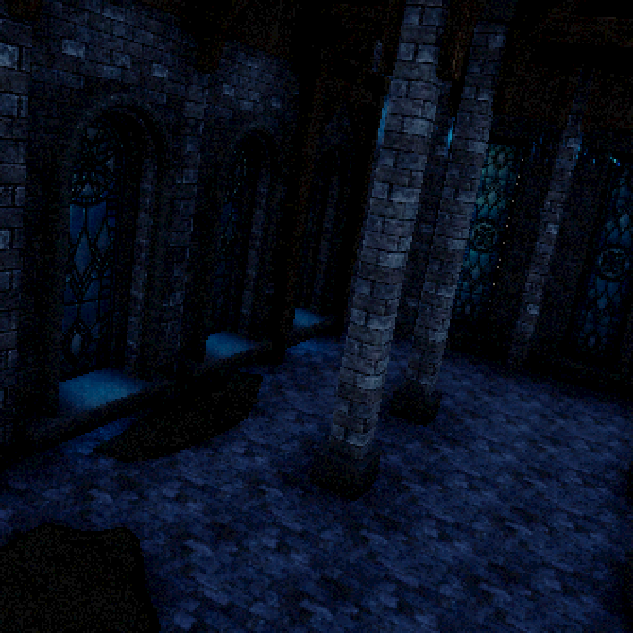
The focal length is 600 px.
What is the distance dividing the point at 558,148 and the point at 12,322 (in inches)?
459

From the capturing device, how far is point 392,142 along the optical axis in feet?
23.6

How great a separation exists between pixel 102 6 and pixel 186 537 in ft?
20.7

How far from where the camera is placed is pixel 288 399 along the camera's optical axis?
11071mm

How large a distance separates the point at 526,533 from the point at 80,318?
22.3 feet

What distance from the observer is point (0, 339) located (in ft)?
23.3

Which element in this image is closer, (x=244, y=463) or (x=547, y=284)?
(x=244, y=463)

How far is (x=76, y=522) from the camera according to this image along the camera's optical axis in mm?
6965

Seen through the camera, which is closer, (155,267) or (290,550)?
(290,550)

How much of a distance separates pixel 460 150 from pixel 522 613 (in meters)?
6.74

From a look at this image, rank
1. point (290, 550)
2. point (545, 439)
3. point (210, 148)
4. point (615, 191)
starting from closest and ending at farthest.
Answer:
point (290, 550), point (210, 148), point (545, 439), point (615, 191)

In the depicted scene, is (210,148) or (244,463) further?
(210,148)

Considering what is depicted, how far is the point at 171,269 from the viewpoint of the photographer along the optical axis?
370 inches

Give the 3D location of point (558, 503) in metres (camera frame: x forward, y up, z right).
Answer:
(8.98, -2.74, 3.58)

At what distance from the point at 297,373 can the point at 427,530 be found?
5.15 meters

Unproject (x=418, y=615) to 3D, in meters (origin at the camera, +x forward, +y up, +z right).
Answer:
(6.38, -3.07, 1.07)

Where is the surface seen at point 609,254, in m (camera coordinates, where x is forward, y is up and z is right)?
(13.77, 1.46, 6.78)

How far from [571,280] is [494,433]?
505 cm

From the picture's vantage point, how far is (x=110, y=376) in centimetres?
921

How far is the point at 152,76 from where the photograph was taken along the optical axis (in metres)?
8.08

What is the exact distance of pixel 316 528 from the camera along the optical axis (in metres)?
7.53

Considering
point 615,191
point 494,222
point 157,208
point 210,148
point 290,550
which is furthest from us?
point 494,222

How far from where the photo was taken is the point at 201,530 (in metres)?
7.17
